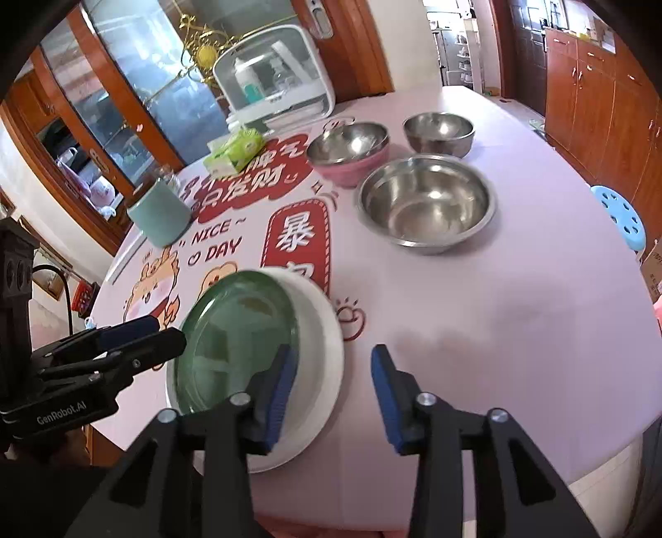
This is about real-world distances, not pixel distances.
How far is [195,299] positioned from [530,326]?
41.2 cm

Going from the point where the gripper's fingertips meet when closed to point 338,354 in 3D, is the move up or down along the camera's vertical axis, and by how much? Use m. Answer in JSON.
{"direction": "down", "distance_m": 0.022}

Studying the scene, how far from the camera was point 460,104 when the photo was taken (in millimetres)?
433

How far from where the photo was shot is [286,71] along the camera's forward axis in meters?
0.445

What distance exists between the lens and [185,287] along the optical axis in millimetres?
358

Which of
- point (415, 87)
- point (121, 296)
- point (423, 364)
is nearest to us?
point (423, 364)

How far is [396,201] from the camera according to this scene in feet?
0.958

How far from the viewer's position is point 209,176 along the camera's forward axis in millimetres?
587

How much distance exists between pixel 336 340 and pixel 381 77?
0.735 meters

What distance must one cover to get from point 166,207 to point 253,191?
0.596ft

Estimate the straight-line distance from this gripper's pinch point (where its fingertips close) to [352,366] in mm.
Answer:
96

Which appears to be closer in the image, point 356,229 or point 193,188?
point 356,229

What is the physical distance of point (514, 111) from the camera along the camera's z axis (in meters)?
1.621

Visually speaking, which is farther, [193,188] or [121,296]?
[193,188]

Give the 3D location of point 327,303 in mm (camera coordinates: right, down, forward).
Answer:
(-4, 17, 236)

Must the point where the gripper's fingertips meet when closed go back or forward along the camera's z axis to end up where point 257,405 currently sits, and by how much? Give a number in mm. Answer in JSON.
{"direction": "back", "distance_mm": 53}

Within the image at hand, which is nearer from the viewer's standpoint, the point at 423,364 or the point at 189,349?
the point at 423,364

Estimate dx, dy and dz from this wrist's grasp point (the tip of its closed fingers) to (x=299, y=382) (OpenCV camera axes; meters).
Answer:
(-0.028, 0.045, 0.071)

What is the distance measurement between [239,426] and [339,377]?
0.460 feet

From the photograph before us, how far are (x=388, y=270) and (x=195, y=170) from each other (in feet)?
2.456

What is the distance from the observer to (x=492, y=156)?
30.4cm

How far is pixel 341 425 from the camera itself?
19.1 centimetres

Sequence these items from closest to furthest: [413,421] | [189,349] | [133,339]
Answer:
[413,421], [133,339], [189,349]

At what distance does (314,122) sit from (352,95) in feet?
0.591

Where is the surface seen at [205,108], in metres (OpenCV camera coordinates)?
(-0.417, -0.586, 0.610)

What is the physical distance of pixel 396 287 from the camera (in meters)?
0.245

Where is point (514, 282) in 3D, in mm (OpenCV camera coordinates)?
(182, -3, 203)
